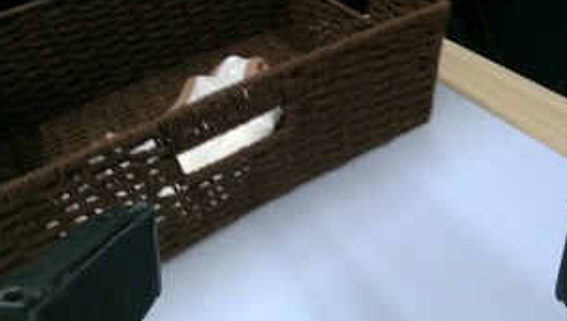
nearer the camera? point <337, 256> or point <475, 109> Point <337, 256>.
nearer the camera? the basket seen at <361, 62> or point <549, 83> The basket seen at <361, 62>.
nearer the camera? point <547, 36> or point <4, 66> Point <4, 66>.
